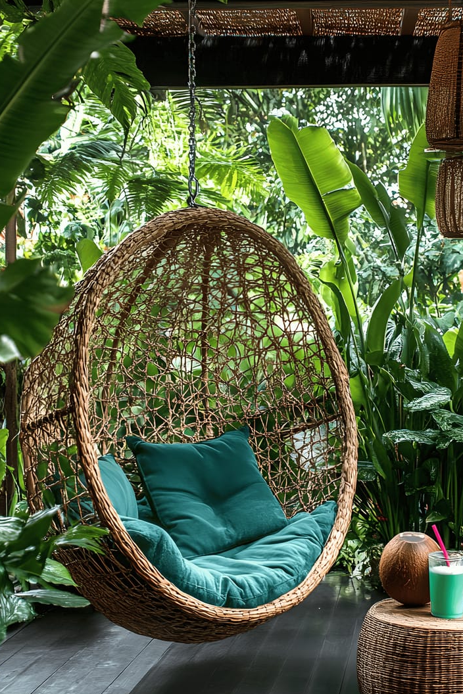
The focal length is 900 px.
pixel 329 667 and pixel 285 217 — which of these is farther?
pixel 285 217

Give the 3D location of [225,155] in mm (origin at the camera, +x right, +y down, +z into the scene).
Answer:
(-33, -1143, 5369)

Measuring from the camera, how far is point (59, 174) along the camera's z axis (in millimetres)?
3113

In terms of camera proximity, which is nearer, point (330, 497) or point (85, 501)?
point (85, 501)

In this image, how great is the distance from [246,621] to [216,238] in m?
1.51

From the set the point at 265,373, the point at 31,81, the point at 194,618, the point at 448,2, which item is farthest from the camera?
the point at 265,373

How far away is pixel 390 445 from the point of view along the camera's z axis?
3.89m

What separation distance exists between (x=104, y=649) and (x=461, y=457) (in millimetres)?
1678

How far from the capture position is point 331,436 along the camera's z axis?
3.40 m

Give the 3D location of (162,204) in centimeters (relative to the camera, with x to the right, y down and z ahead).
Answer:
(-27, -56, 355)

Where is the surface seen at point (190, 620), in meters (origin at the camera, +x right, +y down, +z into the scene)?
(-0.10, 0.70, 2.31)

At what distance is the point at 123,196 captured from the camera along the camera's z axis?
4.69m

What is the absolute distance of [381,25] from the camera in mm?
3592

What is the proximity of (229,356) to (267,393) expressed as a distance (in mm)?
247

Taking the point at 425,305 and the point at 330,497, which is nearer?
the point at 330,497

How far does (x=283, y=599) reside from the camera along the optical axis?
2485 millimetres

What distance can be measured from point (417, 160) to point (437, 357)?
87cm

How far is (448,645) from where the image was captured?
234 cm

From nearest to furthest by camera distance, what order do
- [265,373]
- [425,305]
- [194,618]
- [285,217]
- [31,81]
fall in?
[31,81], [194,618], [265,373], [425,305], [285,217]

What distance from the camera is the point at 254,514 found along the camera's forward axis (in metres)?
3.11

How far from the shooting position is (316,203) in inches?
152

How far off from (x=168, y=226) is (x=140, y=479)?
0.97 meters

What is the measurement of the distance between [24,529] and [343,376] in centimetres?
165
